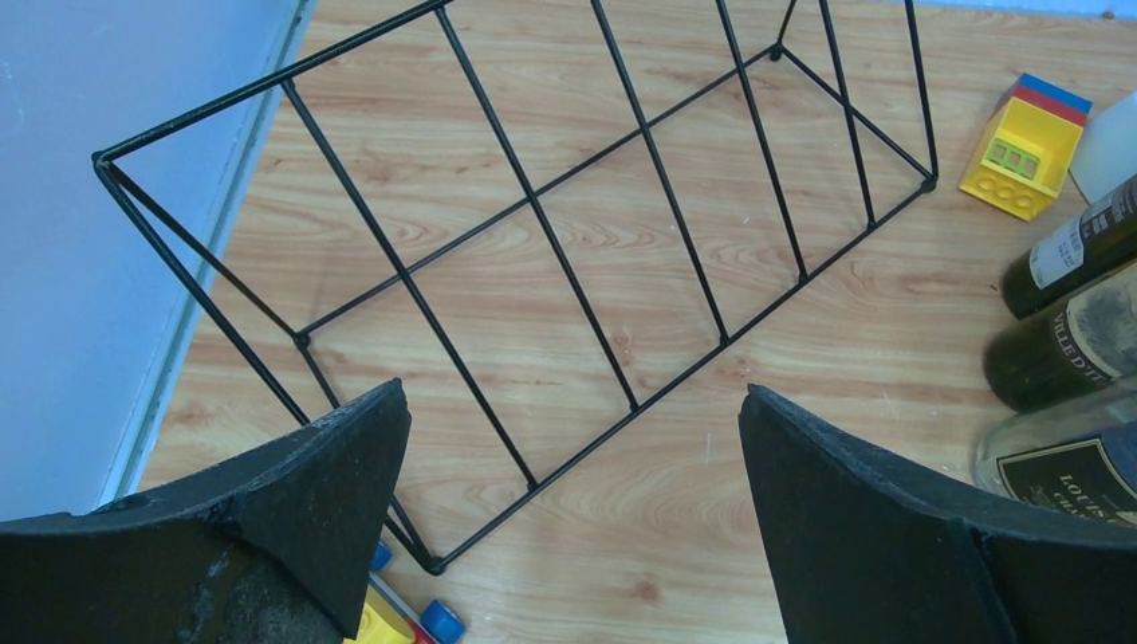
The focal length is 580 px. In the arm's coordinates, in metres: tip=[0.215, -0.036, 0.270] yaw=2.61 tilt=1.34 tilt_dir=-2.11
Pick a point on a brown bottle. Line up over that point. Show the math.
Brown bottle: at (1092, 244)
Where the gripper would land: (565, 523)
Gap right in the picture: about 0.350 m
Gap up in the picture: about 0.168 m
Picture right, in the arm's axes = (cos(yaw), sin(yaw)) = (cos(2.61), sin(2.61)) = (-0.862, 0.507)
Picture up, in the arm's axes = (-sin(yaw), cos(yaw)) = (-0.507, -0.862)
Move = gap right * picture right + gap up * picture up = 0.350 * (-0.862, 0.507) + 0.168 * (-0.507, -0.862) = (-0.387, 0.033) m
Target = tip + move = (0.215, -0.036) + (-0.387, 0.033) = (-0.172, -0.003) m
Length of the move = sqrt((-0.387)^2 + 0.033^2) = 0.388 m
Lined up to begin with (within 0.02 m)? 0.388 >= 0.02, so no
